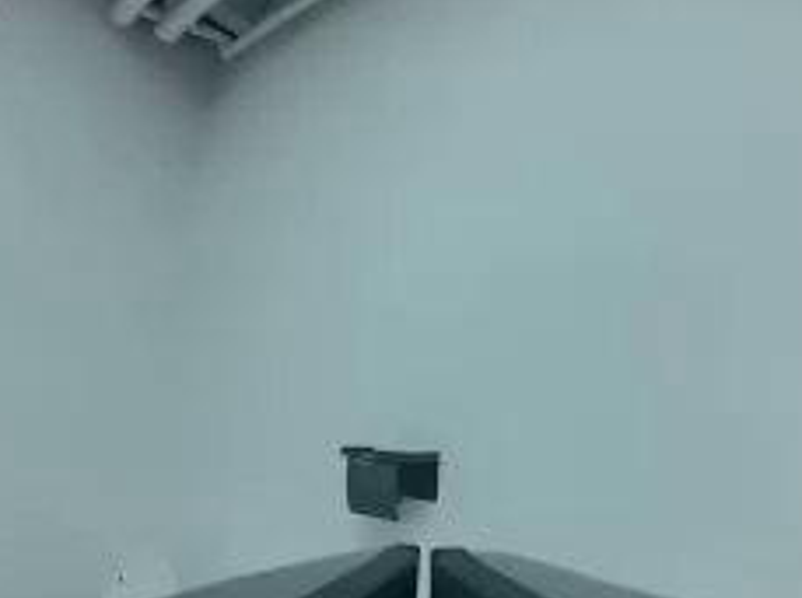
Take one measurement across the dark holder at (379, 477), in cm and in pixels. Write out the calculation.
Real size ≈ 17.3 cm
Opposite edges: (348, 484), (436, 484)
Size in the image = 436 − 348 = 88 px
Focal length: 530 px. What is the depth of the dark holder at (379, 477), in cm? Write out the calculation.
Distance = focal length × real size / size in the image = 530 × 17.3 / 88 = 104.2 cm
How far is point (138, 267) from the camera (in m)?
1.735
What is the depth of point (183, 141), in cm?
195.0
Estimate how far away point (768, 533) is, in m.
0.646
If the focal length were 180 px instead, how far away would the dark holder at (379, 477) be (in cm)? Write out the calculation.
Distance = focal length × real size / size in the image = 180 × 17.3 / 88 = 35.4 cm
